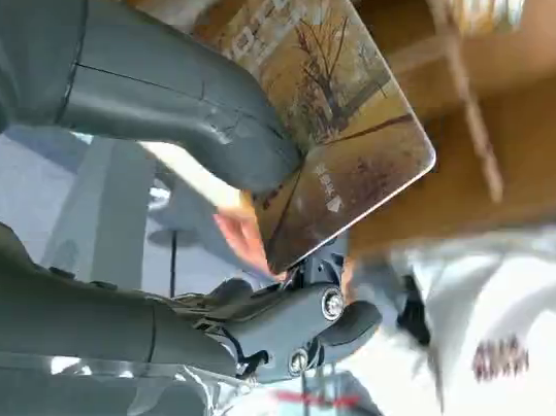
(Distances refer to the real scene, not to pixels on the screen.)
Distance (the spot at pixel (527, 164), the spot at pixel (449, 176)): 3.2 centimeters
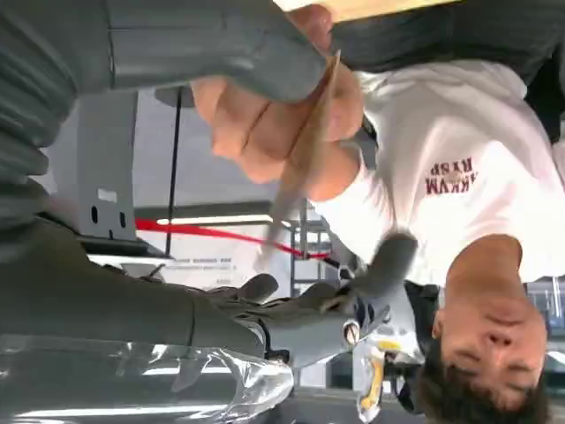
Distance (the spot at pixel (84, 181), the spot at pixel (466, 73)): 97.1 centimeters
